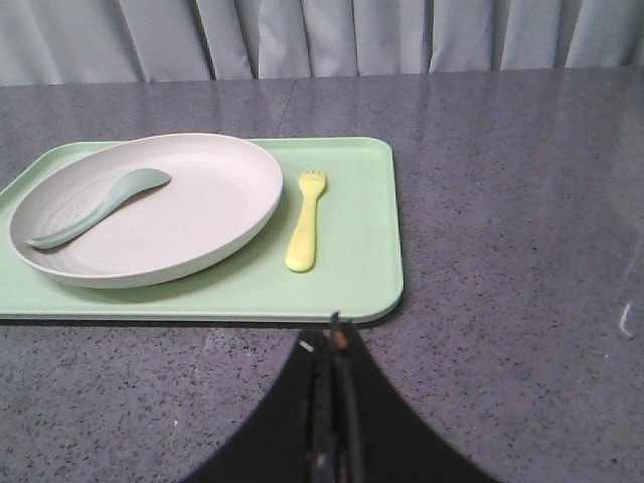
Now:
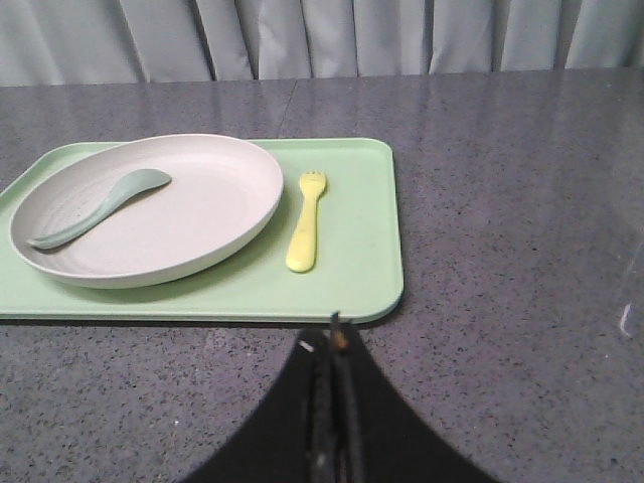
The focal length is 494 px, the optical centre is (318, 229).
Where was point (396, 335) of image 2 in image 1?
[396, 335]
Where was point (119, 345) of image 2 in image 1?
[118, 345]
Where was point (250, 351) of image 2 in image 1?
[249, 351]
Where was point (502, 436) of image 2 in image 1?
[502, 436]
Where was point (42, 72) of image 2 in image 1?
[42, 72]
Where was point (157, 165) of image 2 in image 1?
[156, 165]
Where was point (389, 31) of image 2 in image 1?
[389, 30]
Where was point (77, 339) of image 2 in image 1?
[76, 339]
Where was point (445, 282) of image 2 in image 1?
[445, 281]
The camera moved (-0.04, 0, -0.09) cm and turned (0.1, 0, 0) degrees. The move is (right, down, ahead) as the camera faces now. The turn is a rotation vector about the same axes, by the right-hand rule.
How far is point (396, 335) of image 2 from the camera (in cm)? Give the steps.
Same point in image 1: (396, 335)
Lens distortion: small
Corrected for the turn = (396, 335) rotated by (-0.1, 0, 0) degrees = (396, 336)
Disparity in y = 336 - 335 = 1 px, too small to triangulate
Depth by eye ≈ 32.3 cm
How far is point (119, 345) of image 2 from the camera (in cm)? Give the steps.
Same point in image 1: (118, 345)
Lens distortion: small
Corrected for the turn = (118, 345) rotated by (-0.1, 0, 0) degrees = (118, 346)
Disparity in x = 118 - 119 = -1 px, too small to triangulate
Depth by eye ≈ 33.2 cm
